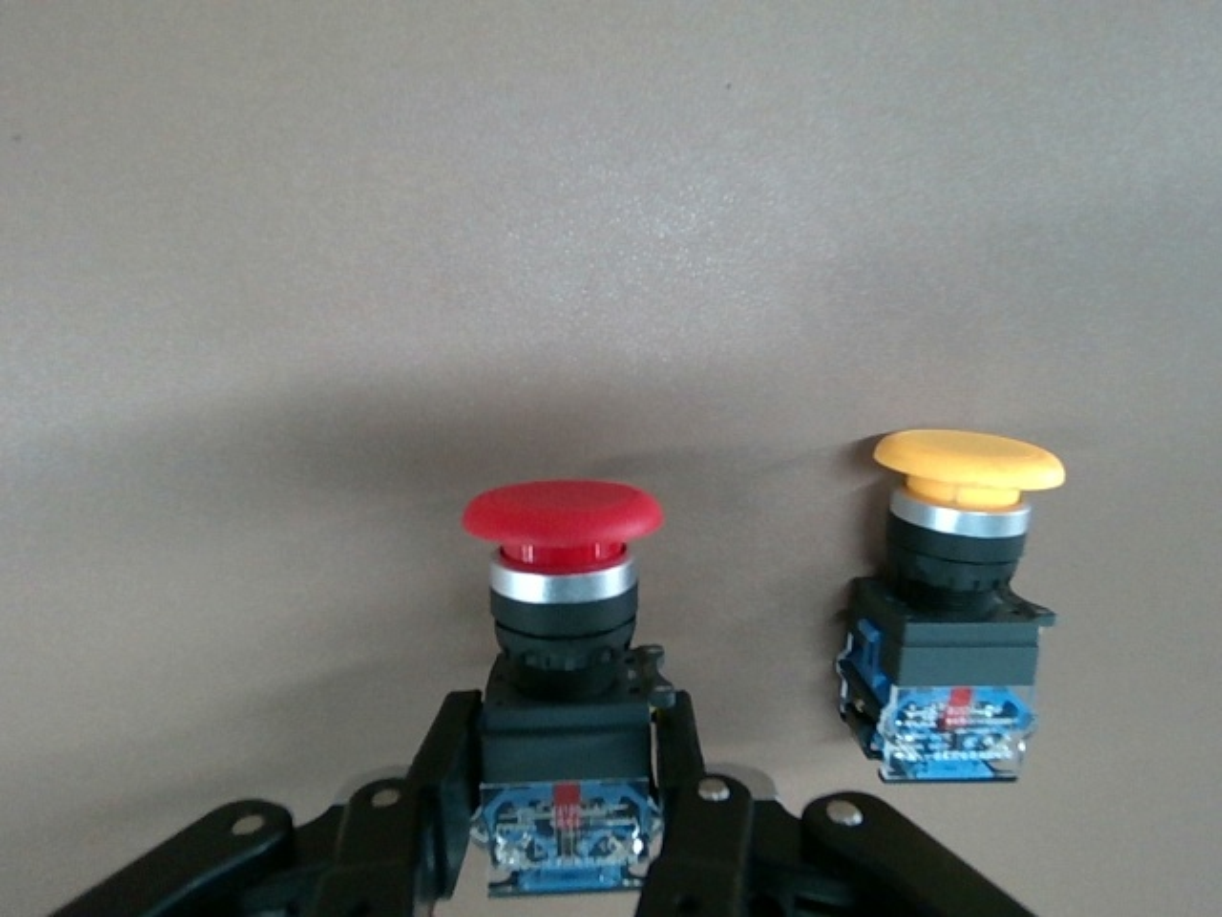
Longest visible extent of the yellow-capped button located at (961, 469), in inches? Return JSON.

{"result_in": 1.5}

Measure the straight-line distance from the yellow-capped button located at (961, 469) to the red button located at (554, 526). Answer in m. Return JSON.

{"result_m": 0.088}

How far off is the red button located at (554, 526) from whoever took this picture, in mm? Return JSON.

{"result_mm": 137}

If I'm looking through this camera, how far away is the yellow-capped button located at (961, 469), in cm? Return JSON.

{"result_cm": 15.7}

